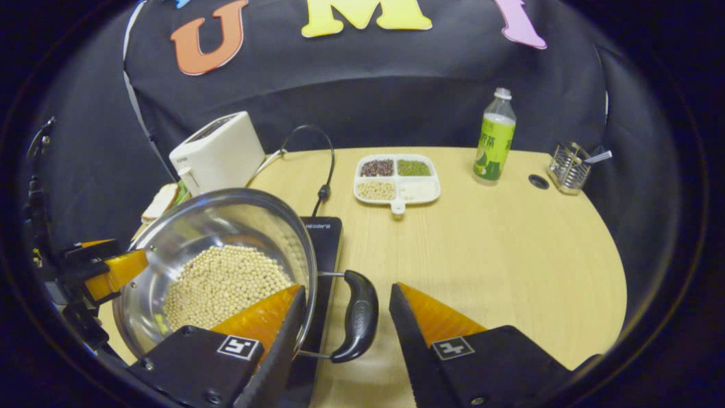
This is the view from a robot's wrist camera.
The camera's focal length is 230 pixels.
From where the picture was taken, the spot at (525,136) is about 0.555 m away.
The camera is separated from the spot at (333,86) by 0.521 m.
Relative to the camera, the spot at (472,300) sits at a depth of 0.233 m.
